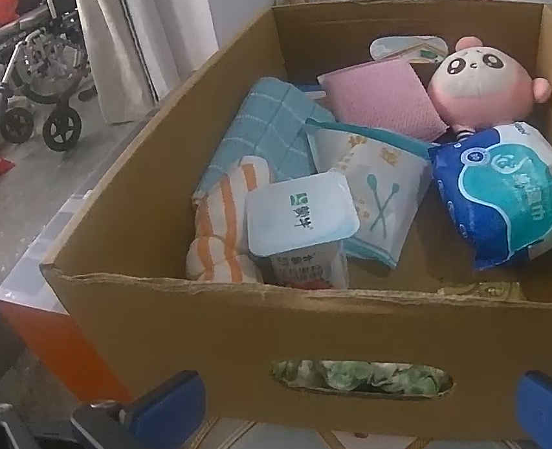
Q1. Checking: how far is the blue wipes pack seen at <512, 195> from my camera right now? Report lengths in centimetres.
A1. 27.3

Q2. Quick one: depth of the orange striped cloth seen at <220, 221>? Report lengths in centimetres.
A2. 29.8

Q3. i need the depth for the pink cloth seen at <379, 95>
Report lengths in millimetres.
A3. 416

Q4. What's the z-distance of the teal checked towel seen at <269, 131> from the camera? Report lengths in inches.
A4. 14.4

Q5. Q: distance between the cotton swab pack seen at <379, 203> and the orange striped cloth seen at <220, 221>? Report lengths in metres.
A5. 0.104

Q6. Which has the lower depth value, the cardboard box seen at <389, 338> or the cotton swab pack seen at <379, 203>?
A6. cardboard box

